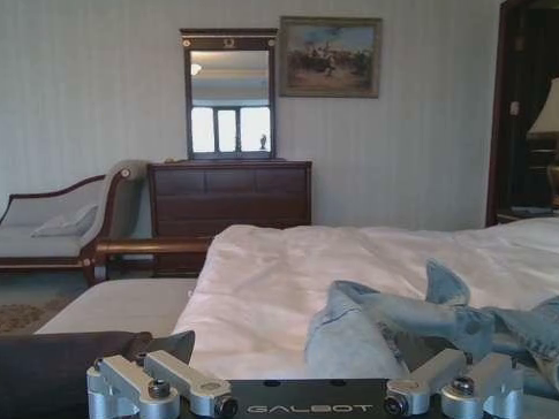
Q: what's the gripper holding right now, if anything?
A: nothing between its fingers
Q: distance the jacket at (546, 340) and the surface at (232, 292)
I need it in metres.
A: About 0.54 meters
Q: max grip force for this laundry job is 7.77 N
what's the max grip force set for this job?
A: it's set to 7.77 N.
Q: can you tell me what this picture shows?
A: it's a bedroom seen from the robot's gripper, with a white-covered bed with some crumpled denim on it, a wooden dresser with a mirror, a framed painting and a chaise-style seat by the wall.
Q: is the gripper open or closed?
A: it's open, with the fingers spread well apart.
